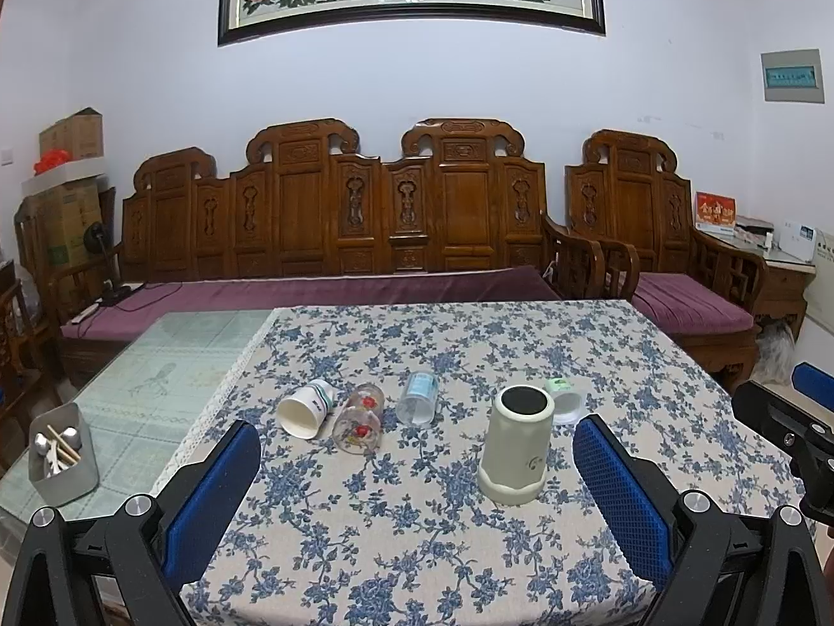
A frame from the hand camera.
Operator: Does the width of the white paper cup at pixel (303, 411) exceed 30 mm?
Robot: Yes.
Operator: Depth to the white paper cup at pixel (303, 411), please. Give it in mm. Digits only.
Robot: 549
